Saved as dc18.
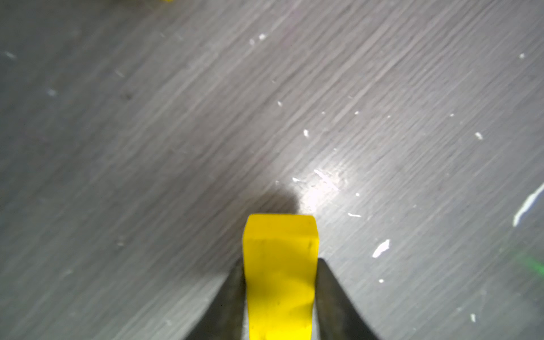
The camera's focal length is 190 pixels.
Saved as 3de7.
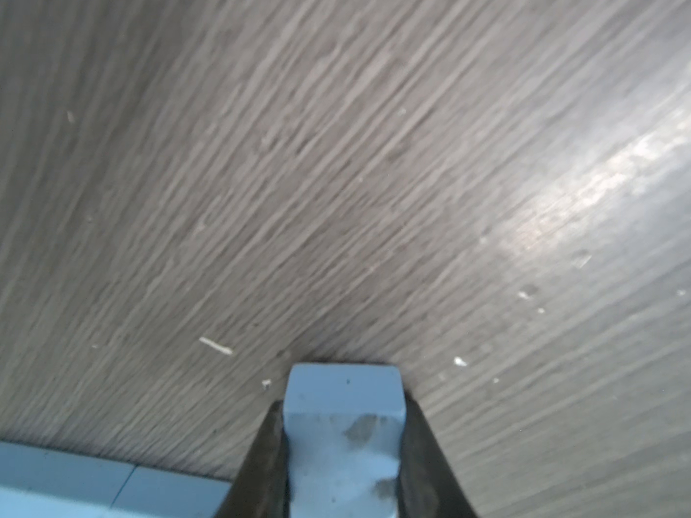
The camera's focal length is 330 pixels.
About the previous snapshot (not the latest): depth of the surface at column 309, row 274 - 7.6 cm
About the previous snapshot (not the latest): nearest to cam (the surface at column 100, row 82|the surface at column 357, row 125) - The surface at column 100, row 82
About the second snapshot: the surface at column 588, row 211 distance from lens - 6.6 cm
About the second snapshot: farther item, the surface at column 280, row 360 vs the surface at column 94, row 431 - The surface at column 94, row 431
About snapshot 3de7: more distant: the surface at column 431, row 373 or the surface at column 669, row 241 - The surface at column 431, row 373
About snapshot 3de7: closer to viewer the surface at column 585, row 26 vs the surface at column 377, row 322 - The surface at column 585, row 26
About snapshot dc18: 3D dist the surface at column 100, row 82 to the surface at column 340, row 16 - 9.4 cm
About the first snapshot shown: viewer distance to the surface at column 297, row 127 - 8.4 cm
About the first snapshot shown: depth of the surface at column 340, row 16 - 7.8 cm
